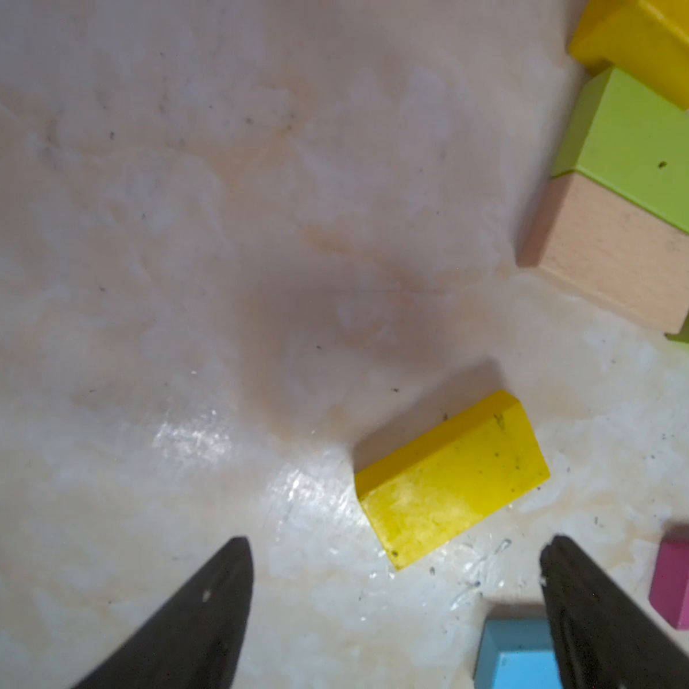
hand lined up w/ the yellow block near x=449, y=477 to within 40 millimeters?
yes
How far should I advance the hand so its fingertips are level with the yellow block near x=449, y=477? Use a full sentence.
Measured along the approach axis, the fingertips are short of the yellow block near x=449, y=477 by 1.2 inches.
